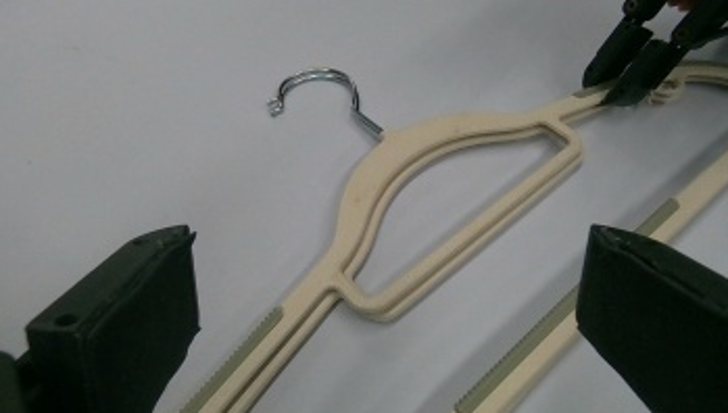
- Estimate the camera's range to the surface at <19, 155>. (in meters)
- roughly 0.24 m
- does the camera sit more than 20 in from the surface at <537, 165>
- no
